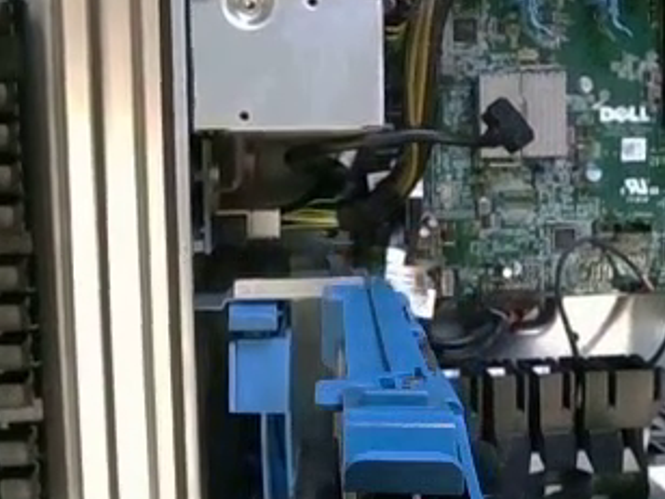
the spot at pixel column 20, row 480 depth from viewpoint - 42 cm
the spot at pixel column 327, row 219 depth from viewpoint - 36 cm
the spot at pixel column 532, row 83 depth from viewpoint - 42 cm
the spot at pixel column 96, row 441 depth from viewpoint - 46 cm
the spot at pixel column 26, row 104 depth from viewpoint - 42 cm
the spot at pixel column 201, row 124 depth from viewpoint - 28 cm
